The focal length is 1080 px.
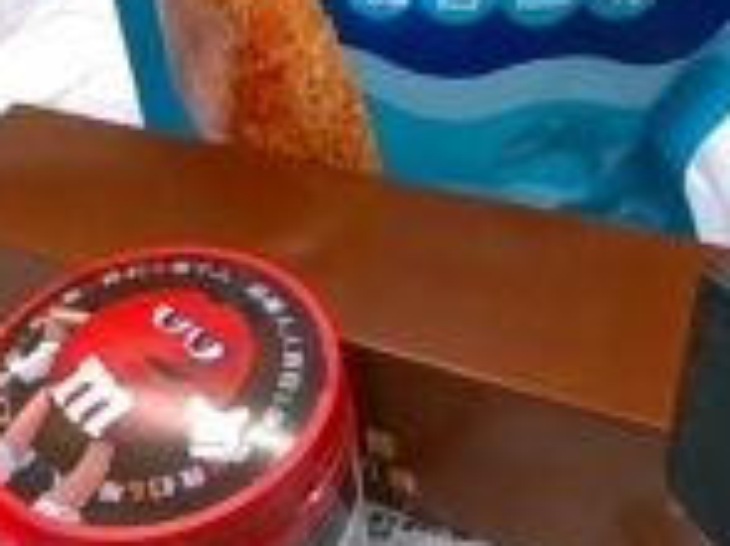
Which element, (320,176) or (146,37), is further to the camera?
(146,37)

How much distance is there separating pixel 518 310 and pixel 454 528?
55mm

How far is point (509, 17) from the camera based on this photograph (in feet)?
0.683

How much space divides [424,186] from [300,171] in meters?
0.028

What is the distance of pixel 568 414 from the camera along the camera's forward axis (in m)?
0.194

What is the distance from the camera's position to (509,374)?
0.198 metres

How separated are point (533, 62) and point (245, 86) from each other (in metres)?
0.065

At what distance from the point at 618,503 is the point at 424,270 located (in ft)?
0.184

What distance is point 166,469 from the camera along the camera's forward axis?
164 millimetres

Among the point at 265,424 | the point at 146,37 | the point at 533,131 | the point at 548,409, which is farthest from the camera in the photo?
the point at 146,37

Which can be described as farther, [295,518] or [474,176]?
[474,176]

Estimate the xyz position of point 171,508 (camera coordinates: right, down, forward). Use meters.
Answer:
(-0.029, 0.035, 0.159)

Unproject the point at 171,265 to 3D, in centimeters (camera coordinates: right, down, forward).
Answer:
(-3.6, -0.1, 19.4)

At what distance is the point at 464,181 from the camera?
233 millimetres

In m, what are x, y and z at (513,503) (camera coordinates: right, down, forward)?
(0.029, 0.046, 0.219)

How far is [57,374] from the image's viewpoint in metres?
0.177

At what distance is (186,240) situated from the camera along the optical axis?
0.229 metres

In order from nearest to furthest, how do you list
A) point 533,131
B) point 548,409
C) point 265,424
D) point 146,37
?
point 265,424
point 548,409
point 533,131
point 146,37

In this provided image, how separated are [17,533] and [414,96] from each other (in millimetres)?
117

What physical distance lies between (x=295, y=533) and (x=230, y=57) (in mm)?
113

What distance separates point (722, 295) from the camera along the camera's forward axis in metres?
0.098

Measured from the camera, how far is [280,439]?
0.167 m
